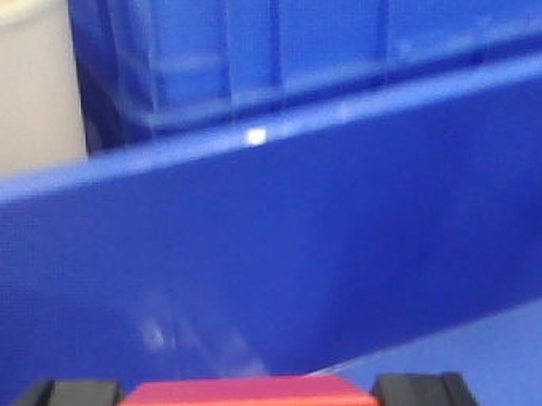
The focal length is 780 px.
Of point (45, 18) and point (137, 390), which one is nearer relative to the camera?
point (137, 390)

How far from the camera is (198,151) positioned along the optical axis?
1.155 feet

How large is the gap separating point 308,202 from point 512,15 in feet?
0.58

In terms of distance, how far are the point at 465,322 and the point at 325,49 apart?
0.628 feet

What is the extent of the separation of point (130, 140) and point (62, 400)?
32.7 centimetres

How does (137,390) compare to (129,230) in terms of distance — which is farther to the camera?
(129,230)

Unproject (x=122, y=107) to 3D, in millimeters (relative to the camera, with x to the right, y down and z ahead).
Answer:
(-78, -50, 411)

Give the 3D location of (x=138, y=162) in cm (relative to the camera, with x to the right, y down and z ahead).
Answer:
(-5.8, -1.8, 34.4)

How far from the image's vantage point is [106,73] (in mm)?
423

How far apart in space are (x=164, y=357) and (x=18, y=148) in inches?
5.06

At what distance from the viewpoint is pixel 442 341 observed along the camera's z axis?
0.47 m

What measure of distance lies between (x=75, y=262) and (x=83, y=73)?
15.6 centimetres

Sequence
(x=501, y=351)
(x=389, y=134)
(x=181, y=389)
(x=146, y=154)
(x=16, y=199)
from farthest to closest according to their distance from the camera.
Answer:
(x=501, y=351), (x=389, y=134), (x=146, y=154), (x=16, y=199), (x=181, y=389)

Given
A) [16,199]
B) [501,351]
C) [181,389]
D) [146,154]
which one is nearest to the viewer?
[181,389]

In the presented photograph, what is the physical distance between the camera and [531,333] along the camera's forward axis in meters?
0.48

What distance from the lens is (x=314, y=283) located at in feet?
1.37

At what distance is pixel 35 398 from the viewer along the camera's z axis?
10.2 cm

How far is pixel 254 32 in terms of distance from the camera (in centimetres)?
39.4

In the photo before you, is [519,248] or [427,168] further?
[519,248]

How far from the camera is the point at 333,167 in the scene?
38.5 cm

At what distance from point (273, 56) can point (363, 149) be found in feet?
0.23

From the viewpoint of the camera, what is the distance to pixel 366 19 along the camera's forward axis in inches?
16.53

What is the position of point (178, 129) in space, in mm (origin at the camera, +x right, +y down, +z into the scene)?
(-47, -38, 400)
